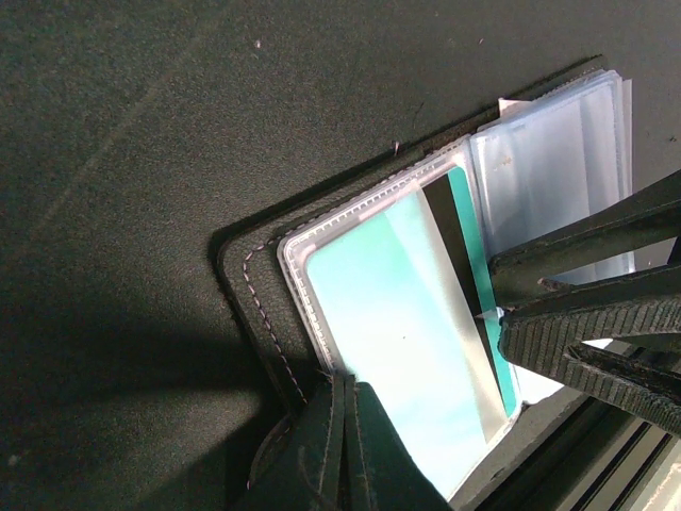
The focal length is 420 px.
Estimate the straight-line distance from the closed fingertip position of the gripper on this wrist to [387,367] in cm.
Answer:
1.4

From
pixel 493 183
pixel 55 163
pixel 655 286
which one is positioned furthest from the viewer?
pixel 493 183

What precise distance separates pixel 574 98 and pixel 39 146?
0.14m

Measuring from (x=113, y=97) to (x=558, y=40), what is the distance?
0.448 ft

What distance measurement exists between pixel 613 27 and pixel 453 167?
0.353 ft

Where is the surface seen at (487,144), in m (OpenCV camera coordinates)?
(0.040, -0.031, 0.113)

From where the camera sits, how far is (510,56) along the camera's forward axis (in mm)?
124

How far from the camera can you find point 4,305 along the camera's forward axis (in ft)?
0.21

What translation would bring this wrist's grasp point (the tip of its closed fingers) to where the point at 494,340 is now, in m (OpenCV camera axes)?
(0.046, -0.009, 0.031)

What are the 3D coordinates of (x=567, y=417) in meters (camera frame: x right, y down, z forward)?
(0.116, 0.081, 0.212)

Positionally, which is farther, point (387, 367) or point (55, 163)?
point (387, 367)

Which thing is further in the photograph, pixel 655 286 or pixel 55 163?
pixel 655 286

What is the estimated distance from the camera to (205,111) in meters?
0.08

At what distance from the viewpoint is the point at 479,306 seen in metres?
0.12

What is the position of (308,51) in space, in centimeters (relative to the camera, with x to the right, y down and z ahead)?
(-0.7, -4.3, 8.7)

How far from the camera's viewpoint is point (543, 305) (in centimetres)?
10.3

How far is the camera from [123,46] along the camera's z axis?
6.8cm

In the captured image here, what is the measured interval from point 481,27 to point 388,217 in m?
0.07

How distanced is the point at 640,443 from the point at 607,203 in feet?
0.53

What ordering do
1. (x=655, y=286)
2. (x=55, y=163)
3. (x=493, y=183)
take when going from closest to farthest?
1. (x=55, y=163)
2. (x=655, y=286)
3. (x=493, y=183)

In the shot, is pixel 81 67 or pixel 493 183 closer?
pixel 81 67

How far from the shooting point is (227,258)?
8.1 centimetres

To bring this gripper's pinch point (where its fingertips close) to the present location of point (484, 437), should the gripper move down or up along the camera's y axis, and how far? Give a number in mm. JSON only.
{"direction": "down", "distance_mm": 22}

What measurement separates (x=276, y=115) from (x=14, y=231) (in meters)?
0.05

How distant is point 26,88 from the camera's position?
0.06m

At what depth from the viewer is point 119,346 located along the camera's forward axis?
2.91 inches

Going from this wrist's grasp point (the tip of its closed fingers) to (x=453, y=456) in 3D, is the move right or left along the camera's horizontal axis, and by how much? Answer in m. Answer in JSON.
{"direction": "right", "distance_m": 0.032}
